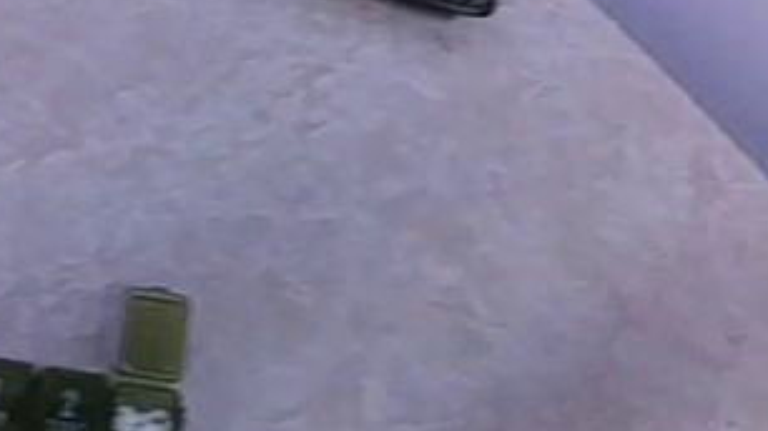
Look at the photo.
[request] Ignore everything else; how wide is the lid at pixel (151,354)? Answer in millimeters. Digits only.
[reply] 26
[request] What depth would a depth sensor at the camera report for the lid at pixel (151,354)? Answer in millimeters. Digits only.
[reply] 349
